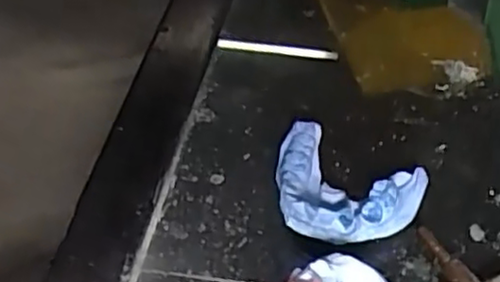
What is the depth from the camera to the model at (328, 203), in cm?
27.6
